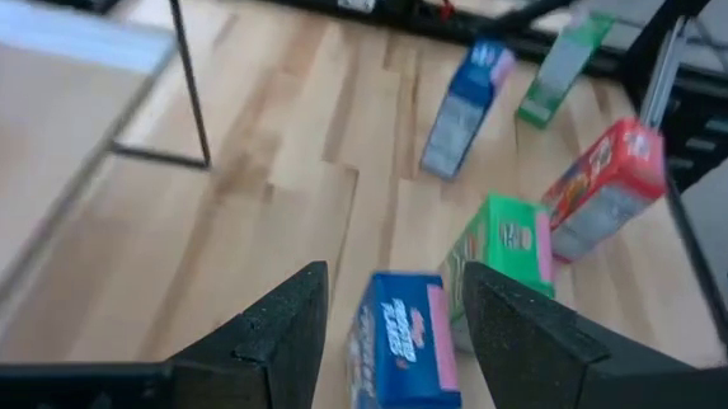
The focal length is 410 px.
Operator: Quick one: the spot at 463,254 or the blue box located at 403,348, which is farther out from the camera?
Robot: The spot at 463,254
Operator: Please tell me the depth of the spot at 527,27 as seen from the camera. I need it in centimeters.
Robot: ~63.5 cm
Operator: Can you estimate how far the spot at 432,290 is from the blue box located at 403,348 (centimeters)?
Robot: ~3.8 cm
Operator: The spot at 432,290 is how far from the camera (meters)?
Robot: ~0.229 m
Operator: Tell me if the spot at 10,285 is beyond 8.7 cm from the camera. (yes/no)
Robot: Yes
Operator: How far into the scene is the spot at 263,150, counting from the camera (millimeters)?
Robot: ~432 mm
